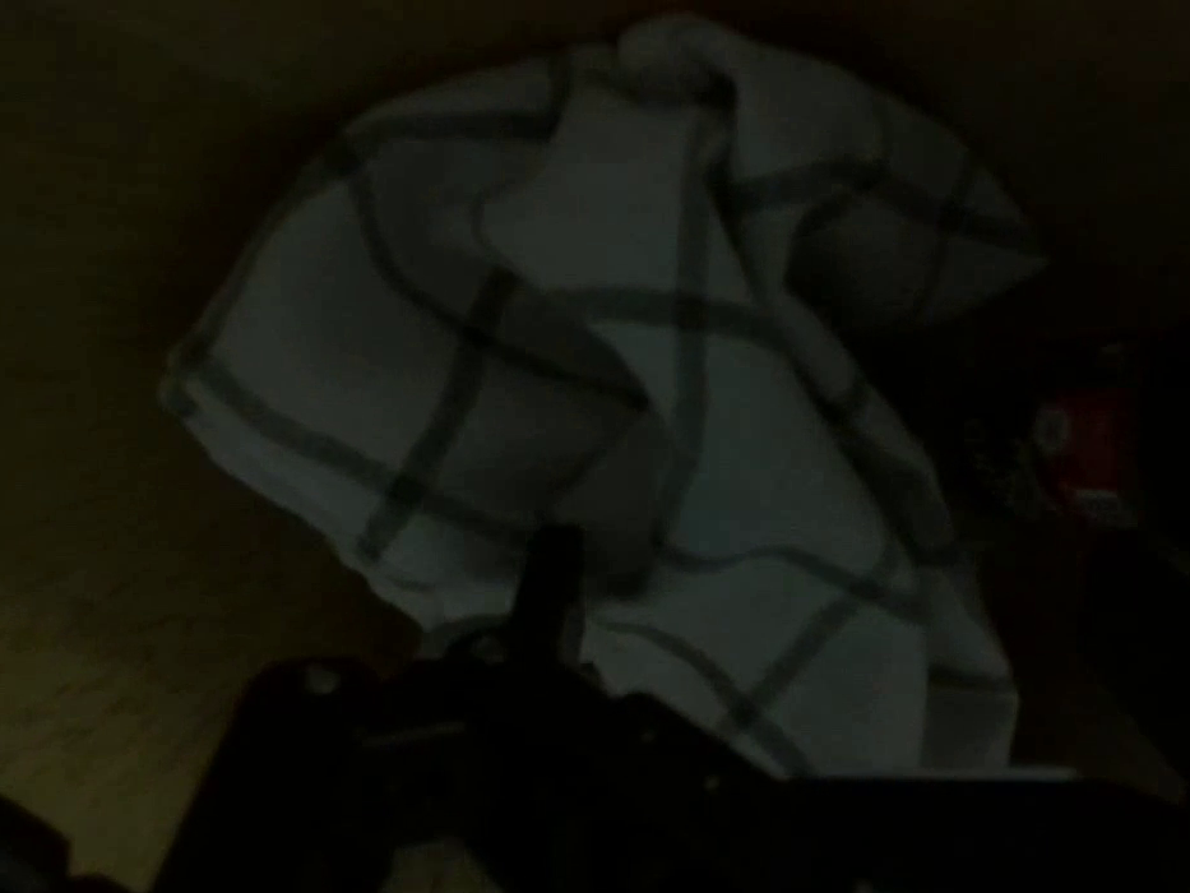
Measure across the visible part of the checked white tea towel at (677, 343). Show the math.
Actual span ≈ 8.3 cm
Endpoints: (586, 563), (797, 55)
Span in pixels = √((797 − 586)² + (563 − 55)²) = 550 px
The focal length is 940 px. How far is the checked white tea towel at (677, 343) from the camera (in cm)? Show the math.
Distance from the camera = focal length × actual span ÷ span in pixels = 940 × 8.3 ÷ 550 = 14.2 cm
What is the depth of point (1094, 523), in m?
0.158
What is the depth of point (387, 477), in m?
0.144
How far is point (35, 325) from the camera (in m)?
0.129
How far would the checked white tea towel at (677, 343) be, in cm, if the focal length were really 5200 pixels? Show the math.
Distance from the camera = focal length × actual span ÷ span in pixels = 5200 × 8.3 ÷ 550 = 78.5 cm
